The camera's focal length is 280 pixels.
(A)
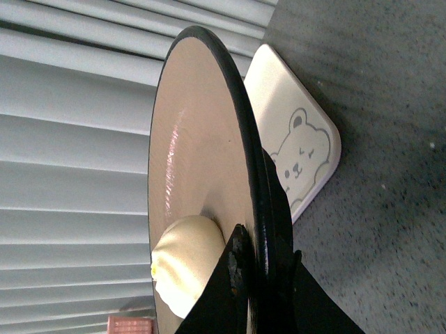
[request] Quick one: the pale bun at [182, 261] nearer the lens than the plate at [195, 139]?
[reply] yes
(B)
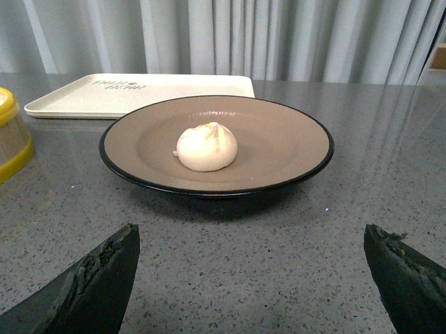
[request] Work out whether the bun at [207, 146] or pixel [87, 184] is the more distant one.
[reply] pixel [87, 184]
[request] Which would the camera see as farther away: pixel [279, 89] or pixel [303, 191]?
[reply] pixel [279, 89]
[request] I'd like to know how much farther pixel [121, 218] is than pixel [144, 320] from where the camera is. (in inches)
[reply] approximately 3.0 inches
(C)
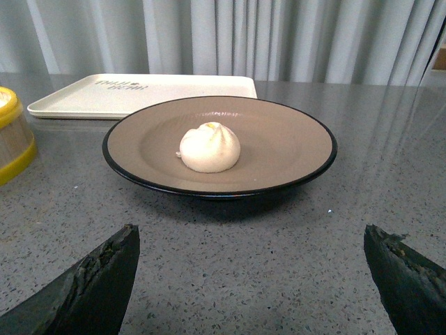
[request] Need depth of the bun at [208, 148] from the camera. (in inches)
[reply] approximately 9.7 inches
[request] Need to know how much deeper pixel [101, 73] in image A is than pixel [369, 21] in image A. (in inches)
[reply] approximately 8.6 inches
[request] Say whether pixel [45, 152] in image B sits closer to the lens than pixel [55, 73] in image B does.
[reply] yes
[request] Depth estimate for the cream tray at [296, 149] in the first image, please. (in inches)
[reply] approximately 12.3 inches
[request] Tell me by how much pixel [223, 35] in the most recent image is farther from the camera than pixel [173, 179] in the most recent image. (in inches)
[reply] approximately 17.1 inches
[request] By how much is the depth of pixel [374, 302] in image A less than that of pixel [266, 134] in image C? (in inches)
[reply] 5.0 inches
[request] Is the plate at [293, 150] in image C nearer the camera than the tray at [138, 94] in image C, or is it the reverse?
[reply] the plate
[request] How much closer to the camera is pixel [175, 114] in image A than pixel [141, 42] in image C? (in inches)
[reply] 19.2 inches
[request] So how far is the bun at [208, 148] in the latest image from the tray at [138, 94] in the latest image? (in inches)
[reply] approximately 15.0 inches
